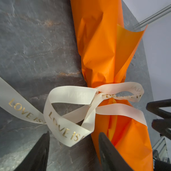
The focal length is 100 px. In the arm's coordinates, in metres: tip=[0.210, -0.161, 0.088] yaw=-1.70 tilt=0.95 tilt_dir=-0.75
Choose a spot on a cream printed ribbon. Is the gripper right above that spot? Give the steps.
Cream printed ribbon: at (71, 94)
Going straight down, the gripper lands at: (58, 135)
Gap right in the image: about 0.025 m
Gap up in the image: about 0.047 m
Image right, in the arm's axes = (cos(yaw), sin(yaw)) = (cos(-1.70), sin(-1.70)) = (-0.129, -0.992)
Image up, in the arm's axes = (-sin(yaw), cos(yaw)) = (0.992, -0.129)
Move = gap right * image right + gap up * image up = 0.025 * (-0.129, -0.992) + 0.047 * (0.992, -0.129) = (0.043, -0.031) m
Goal = tip + move = (0.210, -0.161) + (0.043, -0.031) = (0.253, -0.192) m
Length of the move = sqrt(0.043^2 + (-0.031)^2) = 0.053 m
Lined up (within 0.02 m)? 0.053 >= 0.02, so no
